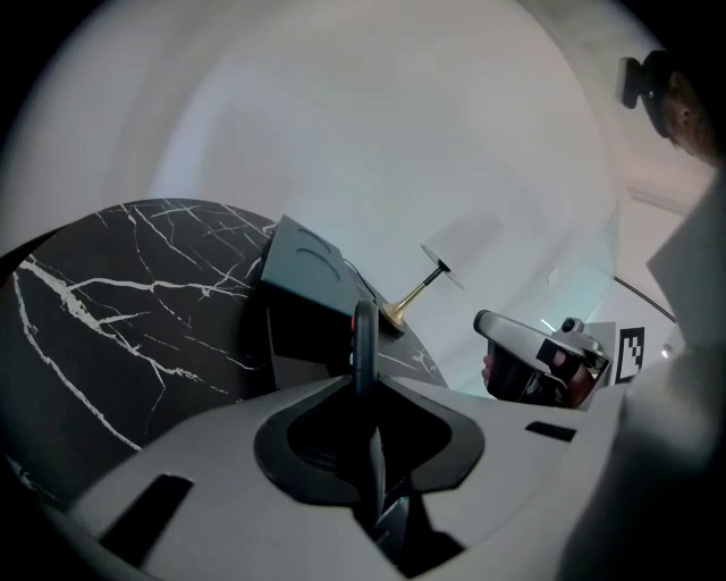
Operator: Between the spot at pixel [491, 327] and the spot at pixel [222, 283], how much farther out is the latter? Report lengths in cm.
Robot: 4.8 cm
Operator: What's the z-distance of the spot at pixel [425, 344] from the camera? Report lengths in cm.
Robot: 80.8 cm
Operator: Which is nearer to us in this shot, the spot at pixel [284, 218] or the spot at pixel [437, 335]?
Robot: the spot at pixel [284, 218]
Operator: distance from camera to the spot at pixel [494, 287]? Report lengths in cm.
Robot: 68.2 cm
